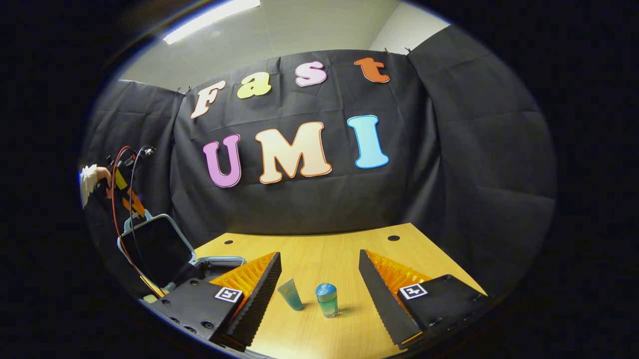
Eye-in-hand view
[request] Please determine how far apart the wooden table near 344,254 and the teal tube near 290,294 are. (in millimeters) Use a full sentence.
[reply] distance from the wooden table near 344,254 to the teal tube near 290,294 is roughly 364 millimeters
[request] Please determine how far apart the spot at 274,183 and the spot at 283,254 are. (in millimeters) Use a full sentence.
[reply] distance from the spot at 274,183 to the spot at 283,254 is roughly 425 millimeters
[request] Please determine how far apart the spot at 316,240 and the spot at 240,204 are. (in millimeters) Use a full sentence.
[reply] distance from the spot at 316,240 to the spot at 240,204 is roughly 506 millimeters
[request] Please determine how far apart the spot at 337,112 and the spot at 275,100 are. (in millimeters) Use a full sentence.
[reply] distance from the spot at 337,112 to the spot at 275,100 is roughly 424 millimeters
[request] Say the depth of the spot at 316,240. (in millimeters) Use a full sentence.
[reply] The distance from the camera to the spot at 316,240 is 779 millimeters.
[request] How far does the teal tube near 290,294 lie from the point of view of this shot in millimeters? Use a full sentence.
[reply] From the lens, the teal tube near 290,294 is about 280 millimeters away.
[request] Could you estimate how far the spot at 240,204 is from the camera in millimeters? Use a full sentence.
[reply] In this image, the depth of the spot at 240,204 is roughly 883 millimeters.
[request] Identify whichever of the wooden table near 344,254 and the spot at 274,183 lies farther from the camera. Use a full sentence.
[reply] For the wooden table near 344,254 versus the spot at 274,183, the deeper object is the spot at 274,183.
